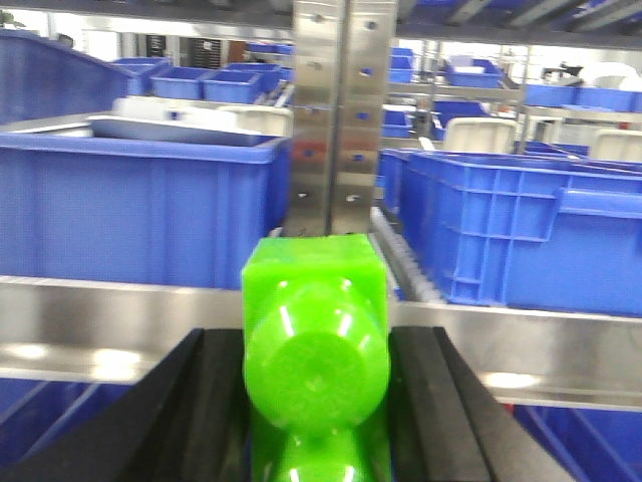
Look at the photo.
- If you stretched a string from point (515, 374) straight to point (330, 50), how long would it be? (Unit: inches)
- 15.1 inches
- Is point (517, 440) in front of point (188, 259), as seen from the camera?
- yep
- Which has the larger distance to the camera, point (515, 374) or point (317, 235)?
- point (317, 235)
